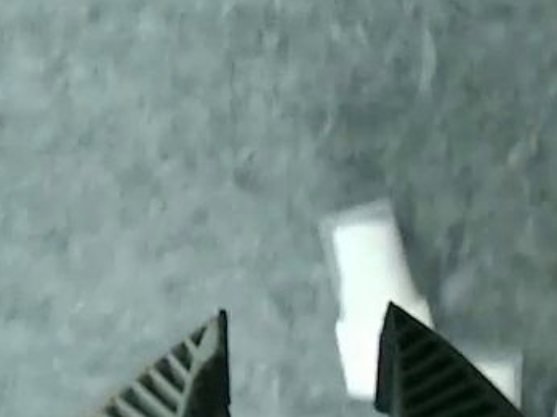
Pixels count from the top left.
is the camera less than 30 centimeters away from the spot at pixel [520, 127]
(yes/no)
yes
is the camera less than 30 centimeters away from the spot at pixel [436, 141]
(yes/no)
yes
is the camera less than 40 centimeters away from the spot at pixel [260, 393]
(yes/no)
yes
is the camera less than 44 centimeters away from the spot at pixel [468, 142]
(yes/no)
yes
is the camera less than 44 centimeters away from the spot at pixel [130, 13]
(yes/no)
yes
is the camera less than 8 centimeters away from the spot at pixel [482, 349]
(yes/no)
no
